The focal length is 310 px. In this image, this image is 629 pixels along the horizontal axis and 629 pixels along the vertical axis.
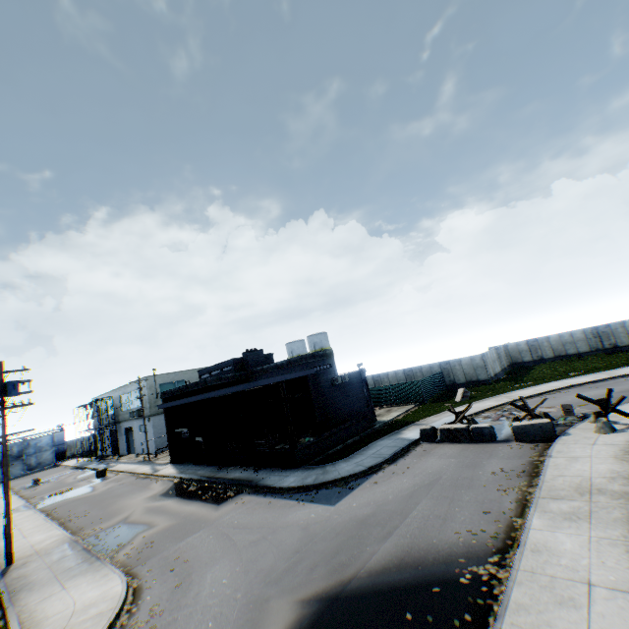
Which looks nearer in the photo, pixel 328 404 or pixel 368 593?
pixel 368 593

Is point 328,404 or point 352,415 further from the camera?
point 352,415

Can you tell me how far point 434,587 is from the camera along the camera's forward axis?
310 inches

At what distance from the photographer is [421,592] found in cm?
783

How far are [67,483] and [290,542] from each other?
3780 centimetres

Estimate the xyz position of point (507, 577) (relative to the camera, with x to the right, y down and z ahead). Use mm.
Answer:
(4673, 6361, 7609)

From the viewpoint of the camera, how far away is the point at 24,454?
55.8 metres

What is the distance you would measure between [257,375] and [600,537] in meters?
24.1

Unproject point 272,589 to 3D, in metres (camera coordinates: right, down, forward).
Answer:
(-1.23, 8.07, 9.24)

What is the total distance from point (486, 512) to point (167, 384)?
137 feet

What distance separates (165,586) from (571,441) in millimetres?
17472

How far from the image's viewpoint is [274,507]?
1517 centimetres

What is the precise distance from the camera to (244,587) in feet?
31.6

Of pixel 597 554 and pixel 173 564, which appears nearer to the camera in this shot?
pixel 597 554

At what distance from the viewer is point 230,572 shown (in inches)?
417

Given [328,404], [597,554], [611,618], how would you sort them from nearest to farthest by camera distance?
[611,618]
[597,554]
[328,404]

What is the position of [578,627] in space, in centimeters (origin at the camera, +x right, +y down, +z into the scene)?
(491, 582, 585)

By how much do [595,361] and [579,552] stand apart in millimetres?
31661

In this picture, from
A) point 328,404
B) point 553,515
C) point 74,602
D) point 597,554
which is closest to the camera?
point 597,554

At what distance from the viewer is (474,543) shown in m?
9.17

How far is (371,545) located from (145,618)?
7.04 metres

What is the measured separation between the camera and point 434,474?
1473 cm

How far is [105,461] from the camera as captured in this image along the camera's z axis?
45.2m
